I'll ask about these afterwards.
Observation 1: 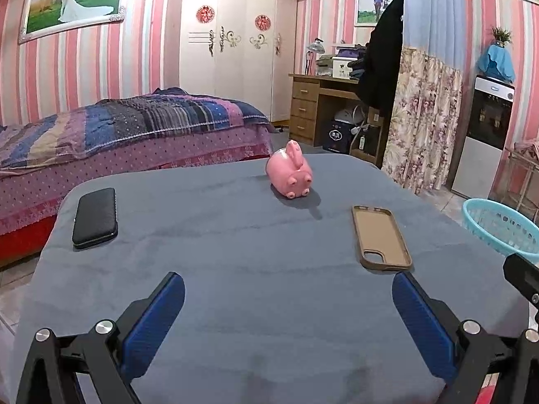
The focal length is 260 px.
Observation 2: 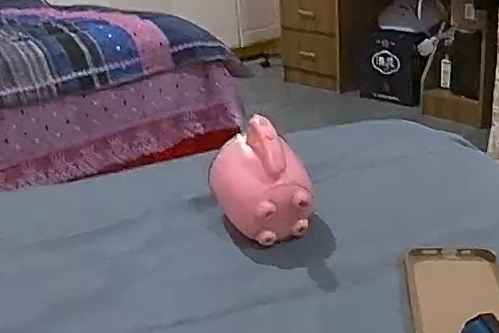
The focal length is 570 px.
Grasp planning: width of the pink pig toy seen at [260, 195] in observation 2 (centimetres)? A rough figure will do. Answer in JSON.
{"answer_cm": 10}
